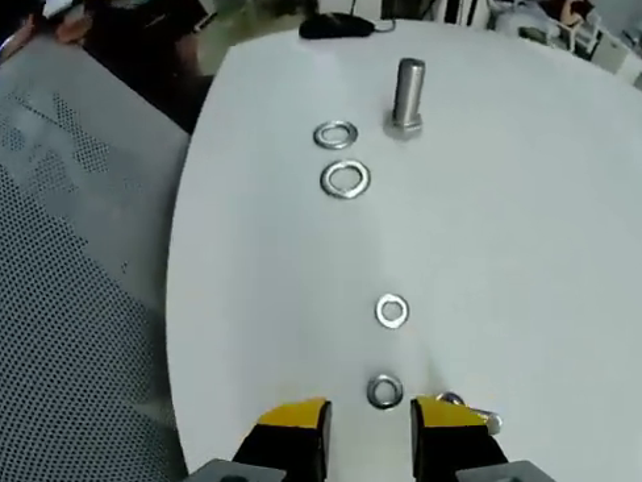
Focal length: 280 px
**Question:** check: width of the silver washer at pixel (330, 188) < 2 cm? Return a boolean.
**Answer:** False

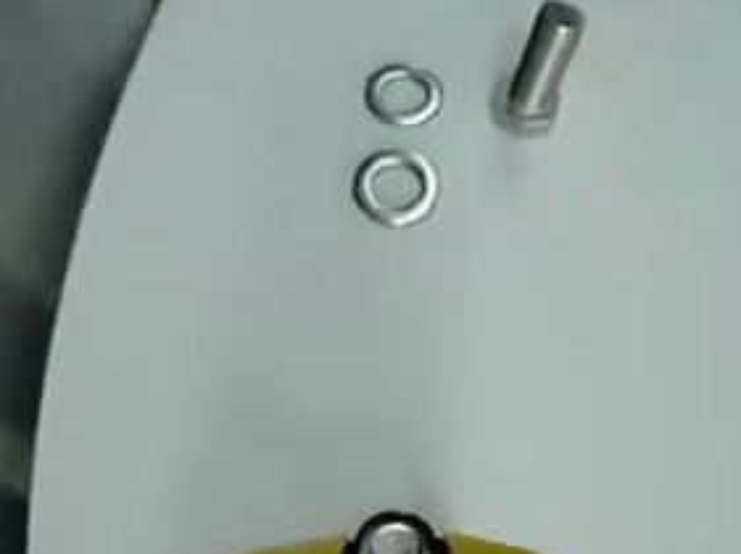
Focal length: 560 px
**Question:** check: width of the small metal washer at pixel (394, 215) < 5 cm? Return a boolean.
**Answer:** True

